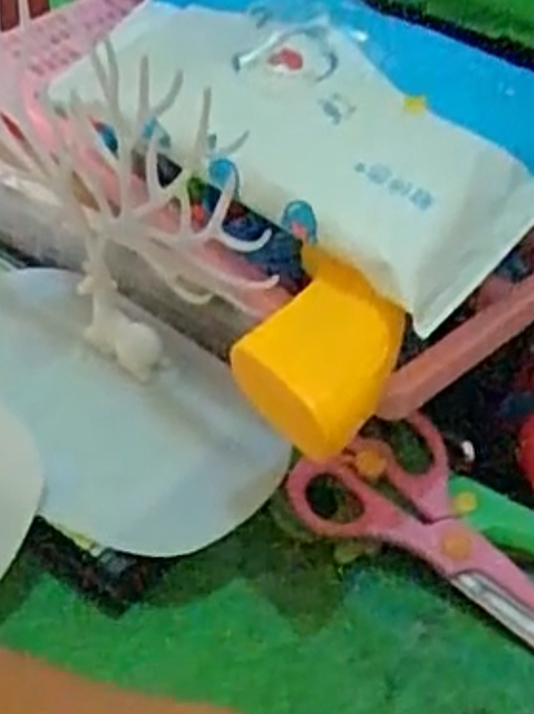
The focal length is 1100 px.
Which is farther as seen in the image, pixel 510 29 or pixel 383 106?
pixel 510 29

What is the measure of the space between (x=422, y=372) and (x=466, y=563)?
0.07m

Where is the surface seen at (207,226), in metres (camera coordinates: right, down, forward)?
(-0.018, -0.040, 0.347)

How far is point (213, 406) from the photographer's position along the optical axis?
0.43m

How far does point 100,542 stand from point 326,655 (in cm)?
8.7

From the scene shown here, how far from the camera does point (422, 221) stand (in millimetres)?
337

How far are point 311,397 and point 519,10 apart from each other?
6.74 inches

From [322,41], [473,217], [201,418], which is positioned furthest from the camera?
[201,418]

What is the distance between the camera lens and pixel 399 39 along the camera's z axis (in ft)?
1.24

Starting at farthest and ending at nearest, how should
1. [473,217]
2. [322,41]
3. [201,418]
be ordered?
[201,418] → [322,41] → [473,217]

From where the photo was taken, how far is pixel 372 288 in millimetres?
336

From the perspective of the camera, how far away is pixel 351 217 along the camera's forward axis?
34.1 cm

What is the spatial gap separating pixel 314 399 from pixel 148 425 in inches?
4.41

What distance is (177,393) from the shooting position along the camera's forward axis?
1.412 feet

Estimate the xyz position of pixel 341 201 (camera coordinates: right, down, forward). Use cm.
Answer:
(2.3, -4.8, 34.5)

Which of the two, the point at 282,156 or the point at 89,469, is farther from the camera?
the point at 89,469

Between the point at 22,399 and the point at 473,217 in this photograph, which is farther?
the point at 22,399

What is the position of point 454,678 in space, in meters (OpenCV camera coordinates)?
(0.064, 0.109, 0.366)

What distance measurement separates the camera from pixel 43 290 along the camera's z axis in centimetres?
47.3

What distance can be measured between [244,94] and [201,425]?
12.5 centimetres

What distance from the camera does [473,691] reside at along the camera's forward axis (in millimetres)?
361

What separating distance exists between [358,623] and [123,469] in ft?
0.33

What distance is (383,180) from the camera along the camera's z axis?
34.4 cm
